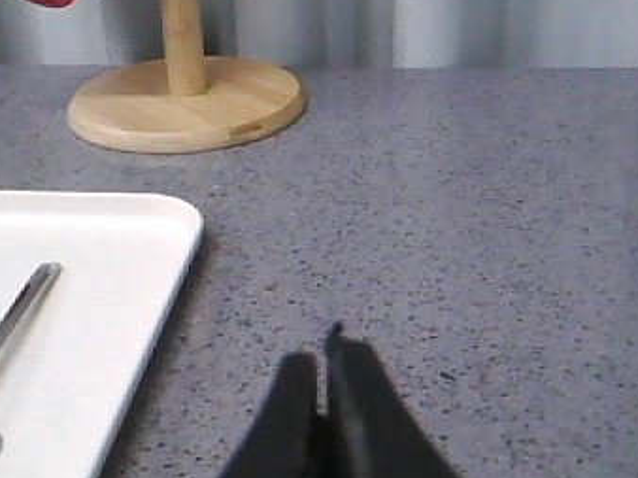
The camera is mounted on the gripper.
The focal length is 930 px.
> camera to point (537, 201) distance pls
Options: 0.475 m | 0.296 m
0.475 m
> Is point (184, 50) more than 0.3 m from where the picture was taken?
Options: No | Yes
Yes
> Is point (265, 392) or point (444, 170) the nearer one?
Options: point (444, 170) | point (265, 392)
point (265, 392)
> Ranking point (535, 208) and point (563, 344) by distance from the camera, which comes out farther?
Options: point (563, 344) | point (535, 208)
point (535, 208)
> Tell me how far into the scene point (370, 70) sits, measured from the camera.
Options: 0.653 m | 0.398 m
0.653 m
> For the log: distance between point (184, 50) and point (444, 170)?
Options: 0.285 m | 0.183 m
0.183 m
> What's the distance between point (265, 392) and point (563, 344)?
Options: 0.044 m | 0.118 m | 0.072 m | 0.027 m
0.118 m
